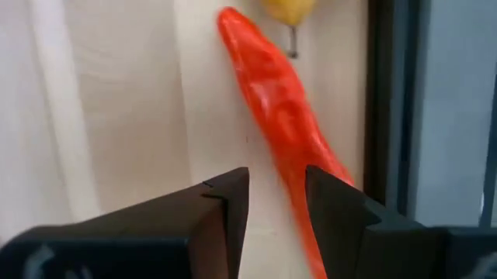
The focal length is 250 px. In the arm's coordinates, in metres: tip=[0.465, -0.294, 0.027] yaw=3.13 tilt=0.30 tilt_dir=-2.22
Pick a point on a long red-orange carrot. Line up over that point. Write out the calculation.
Long red-orange carrot: at (271, 108)
Going straight down, the gripper lands at: (263, 173)
Gap right in the picture ≈ -0.002 m
Gap up in the picture ≈ 0.032 m
Picture right, in the arm's axes = (cos(yaw), sin(yaw)) = (cos(3.13), sin(3.13)) = (-1.000, 0.012)
Picture up, in the arm's axes = (-sin(yaw), cos(yaw)) = (-0.012, -1.000)
Move = gap right · picture right + gap up · picture up = -0.002 · (-1.000, 0.012) + 0.032 · (-0.012, -1.000) = (0.002, -0.032) m
New position = tip + move = (0.465, -0.294) + (0.002, -0.032) = (0.467, -0.326) m
Length of the move = √(0.002² + (-0.032)²) = 0.032 m
Lined up to begin with (within 0.02 m)? 0.032 ≥ 0.02, so no
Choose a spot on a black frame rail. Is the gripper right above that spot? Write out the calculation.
Black frame rail: at (392, 101)
Going straight down, the gripper lands at: (263, 173)
Gap right in the picture ≈ 0.058 m
Gap up in the picture ≈ 0.036 m
Picture right, in the arm's axes = (cos(yaw), sin(yaw)) = (cos(3.13), sin(3.13)) = (-1.000, 0.012)
Picture up, in the arm's axes = (-sin(yaw), cos(yaw)) = (-0.012, -1.000)
Move = gap right · picture right + gap up · picture up = 0.058 · (-1.000, 0.012) + 0.036 · (-0.012, -1.000) = (-0.058, -0.035) m
New position = tip + move = (0.465, -0.294) + (-0.058, -0.035) = (0.407, -0.329) m
Length of the move = √((-0.058)² + (-0.035)²) = 0.068 m
Lined up (within 0.02 m)? 0.068 ≥ 0.02, so no
